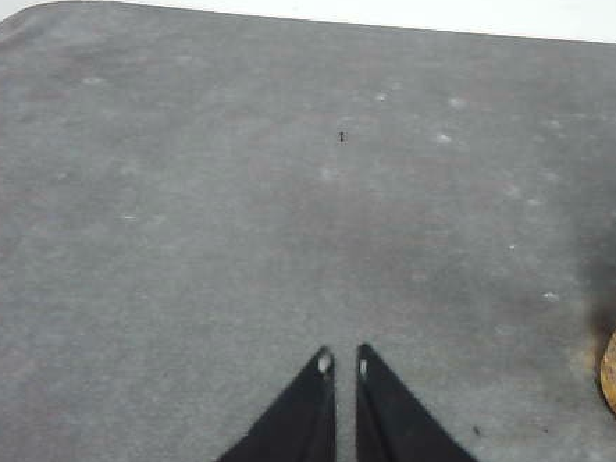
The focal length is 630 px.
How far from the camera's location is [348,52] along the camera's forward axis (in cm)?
60.7

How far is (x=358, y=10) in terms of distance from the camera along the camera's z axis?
2.206 ft

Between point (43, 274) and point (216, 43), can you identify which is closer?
point (43, 274)

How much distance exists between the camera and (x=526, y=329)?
29.9cm

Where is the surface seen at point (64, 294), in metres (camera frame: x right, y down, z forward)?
(-0.116, 0.030, 0.313)

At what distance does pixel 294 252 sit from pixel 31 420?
0.147 m

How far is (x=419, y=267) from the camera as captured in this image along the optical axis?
1.103 feet

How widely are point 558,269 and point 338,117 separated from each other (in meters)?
0.215

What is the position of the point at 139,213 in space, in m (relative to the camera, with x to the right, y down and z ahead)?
(-0.097, -0.010, 0.371)

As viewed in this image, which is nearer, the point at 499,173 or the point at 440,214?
the point at 440,214

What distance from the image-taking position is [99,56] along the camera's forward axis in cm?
57.0

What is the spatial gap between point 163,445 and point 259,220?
15.3 centimetres

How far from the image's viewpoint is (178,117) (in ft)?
1.561

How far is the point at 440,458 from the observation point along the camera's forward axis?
0.266 feet

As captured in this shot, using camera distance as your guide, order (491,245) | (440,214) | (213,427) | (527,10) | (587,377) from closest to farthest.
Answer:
(213,427) < (587,377) < (491,245) < (440,214) < (527,10)

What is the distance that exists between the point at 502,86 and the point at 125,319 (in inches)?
15.68

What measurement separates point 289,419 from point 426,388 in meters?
0.187

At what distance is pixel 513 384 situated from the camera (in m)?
0.271

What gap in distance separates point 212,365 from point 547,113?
0.364 metres

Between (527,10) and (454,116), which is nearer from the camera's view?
(454,116)

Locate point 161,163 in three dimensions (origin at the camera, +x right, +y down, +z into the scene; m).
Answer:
(-0.095, -0.044, 0.420)

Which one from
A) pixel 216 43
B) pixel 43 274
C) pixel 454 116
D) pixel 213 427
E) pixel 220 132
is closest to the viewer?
pixel 213 427

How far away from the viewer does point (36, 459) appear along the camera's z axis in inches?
9.41
